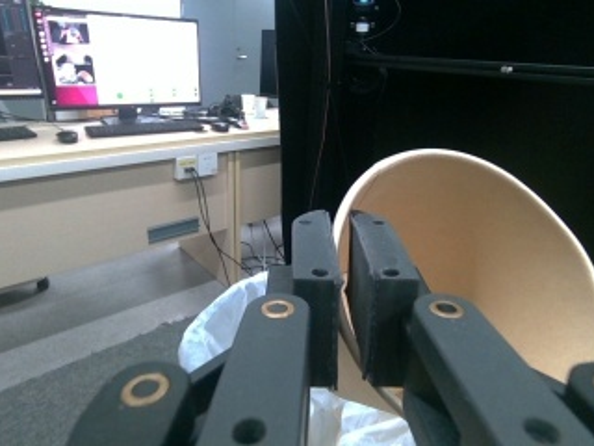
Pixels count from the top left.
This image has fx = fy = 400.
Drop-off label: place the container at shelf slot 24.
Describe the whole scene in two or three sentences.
A dark gripper with two fingers is in the foreground, next to a tan, round-mouthed container and some whitish plastic. Behind it on the left is a desk with a lit monitor, a keyboard and a mouse. The right side of the background is mostly black, and the floor is grey.
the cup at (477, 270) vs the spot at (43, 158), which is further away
The spot at (43, 158)
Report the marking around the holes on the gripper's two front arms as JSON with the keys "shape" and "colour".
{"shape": "ring", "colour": "copper"}
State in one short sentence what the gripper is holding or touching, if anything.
The gripper is pinching the rim of a large tan cup-shaped container.
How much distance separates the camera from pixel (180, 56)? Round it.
1.73 m
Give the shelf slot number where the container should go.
Slot 24
